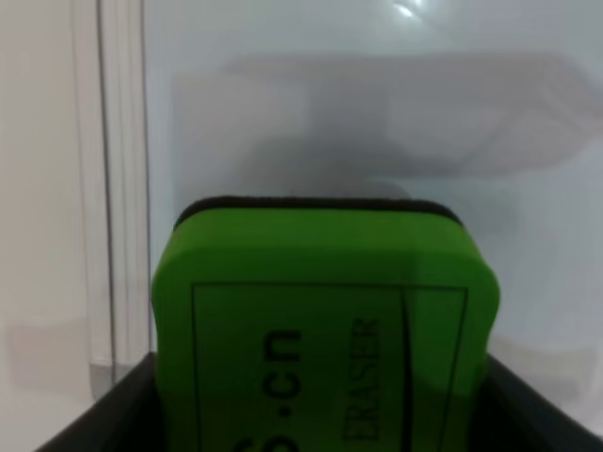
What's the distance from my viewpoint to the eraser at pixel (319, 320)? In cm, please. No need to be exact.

Around 9 cm

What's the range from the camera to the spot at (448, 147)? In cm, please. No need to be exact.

Around 16 cm

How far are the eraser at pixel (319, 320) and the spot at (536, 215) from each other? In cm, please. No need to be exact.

Around 10 cm

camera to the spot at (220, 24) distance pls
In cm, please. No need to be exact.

Around 15 cm

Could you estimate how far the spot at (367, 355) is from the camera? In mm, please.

Around 93 mm

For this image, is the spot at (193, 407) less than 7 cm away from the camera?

No

